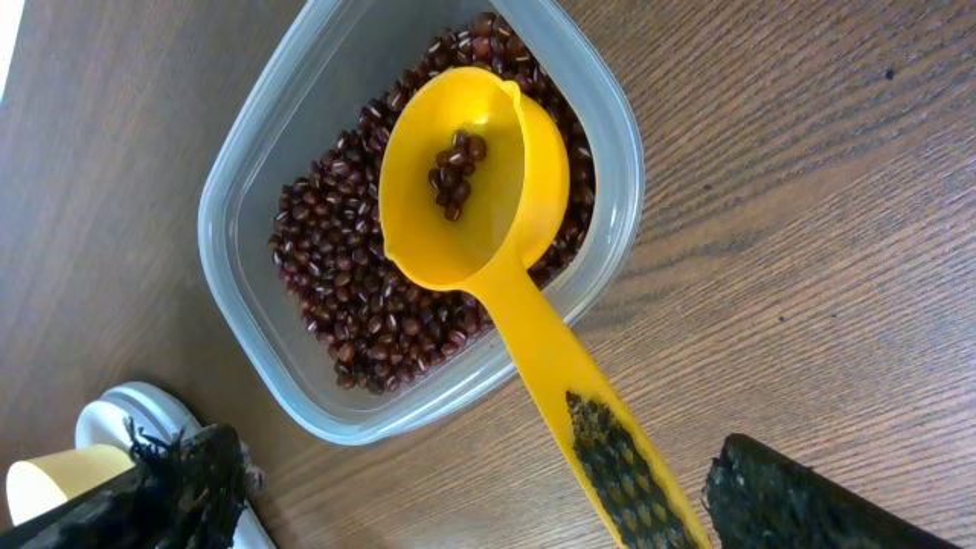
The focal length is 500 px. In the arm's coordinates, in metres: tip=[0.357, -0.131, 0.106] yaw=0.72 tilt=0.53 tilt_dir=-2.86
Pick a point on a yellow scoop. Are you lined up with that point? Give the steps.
Yellow scoop: pixel (475, 182)
Where the gripper would land: (543, 392)
Error right in the picture ~ -0.046 m
Error up in the picture ~ 0.049 m
Picture right, in the arm's axes = (cos(yaw), sin(yaw)) = (cos(0.72), sin(0.72)) = (0.752, 0.659)
Picture up, in the arm's axes = (-sin(yaw), cos(yaw)) = (-0.659, 0.752)
Move = error right * picture right + error up * picture up = -0.046 * (0.752, 0.659) + 0.049 * (-0.659, 0.752) = (-0.067, 0.007) m
Goal = tip + move = (0.357, -0.131) + (-0.067, 0.007) = (0.290, -0.124) m
Distance to move = sqrt((-0.067)**2 + 0.007**2) = 0.067 m
Lined up (within 0.02 m)? 0.067 >= 0.02, so no
